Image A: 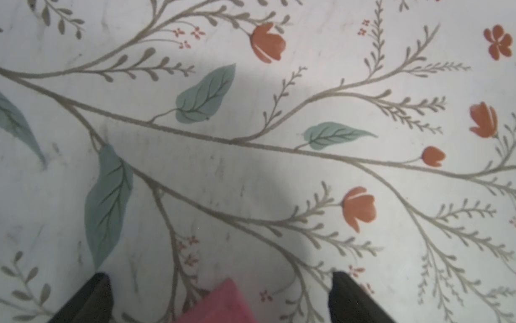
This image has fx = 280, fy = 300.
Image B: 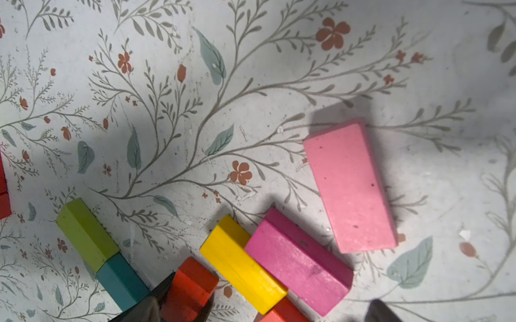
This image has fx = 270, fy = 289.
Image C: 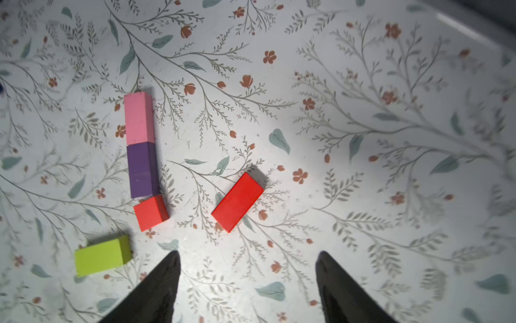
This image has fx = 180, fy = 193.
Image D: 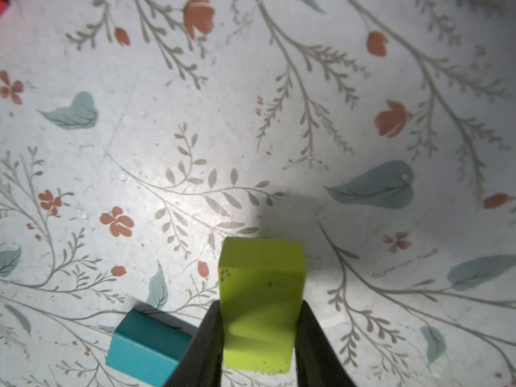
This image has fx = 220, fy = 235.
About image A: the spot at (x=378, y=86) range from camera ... 13.1 centimetres
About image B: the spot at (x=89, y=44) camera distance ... 19.7 centimetres
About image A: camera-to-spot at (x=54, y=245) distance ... 9.2 centimetres
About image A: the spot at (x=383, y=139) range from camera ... 13.0 centimetres
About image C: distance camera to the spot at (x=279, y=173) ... 21.3 centimetres
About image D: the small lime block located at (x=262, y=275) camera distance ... 7.4 centimetres
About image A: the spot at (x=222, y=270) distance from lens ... 10.8 centimetres
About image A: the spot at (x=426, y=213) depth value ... 13.2 centimetres
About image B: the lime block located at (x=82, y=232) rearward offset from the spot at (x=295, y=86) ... 10.0 centimetres
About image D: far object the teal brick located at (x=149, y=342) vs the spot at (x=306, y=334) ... the teal brick located at (x=149, y=342)
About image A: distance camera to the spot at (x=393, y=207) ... 12.9 centimetres
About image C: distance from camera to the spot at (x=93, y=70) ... 24.9 centimetres
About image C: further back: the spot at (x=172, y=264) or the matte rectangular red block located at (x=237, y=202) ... the matte rectangular red block located at (x=237, y=202)
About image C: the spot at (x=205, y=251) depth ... 21.3 centimetres
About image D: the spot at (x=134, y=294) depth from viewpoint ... 12.6 centimetres
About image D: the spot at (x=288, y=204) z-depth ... 9.6 centimetres
